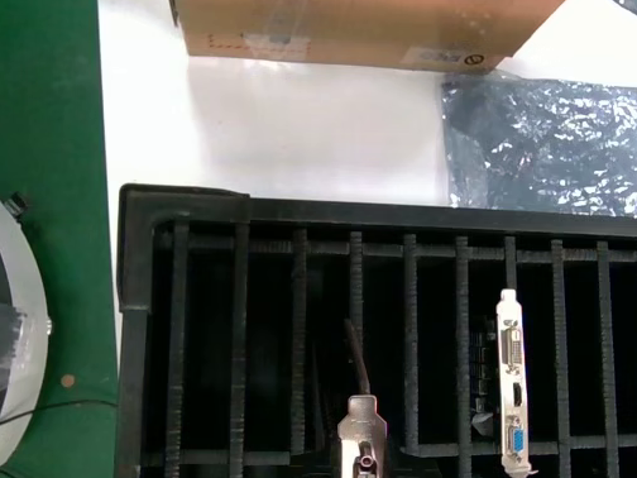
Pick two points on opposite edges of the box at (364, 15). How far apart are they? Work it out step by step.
Physical size ~ 29.7 cm
Edges: (175, 15), (550, 15)
Apparent size = 550 - 175 = 375 px
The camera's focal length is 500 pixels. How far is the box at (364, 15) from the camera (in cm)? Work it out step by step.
Depth = focal length * physical size / apparent size = 500 * 29.7 / 375 = 39.6 cm
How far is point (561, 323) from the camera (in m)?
0.356
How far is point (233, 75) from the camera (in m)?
0.455
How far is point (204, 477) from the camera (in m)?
0.331
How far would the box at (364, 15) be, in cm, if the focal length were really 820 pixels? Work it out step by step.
Depth = focal length * physical size / apparent size = 820 * 29.7 / 375 = 64.9 cm
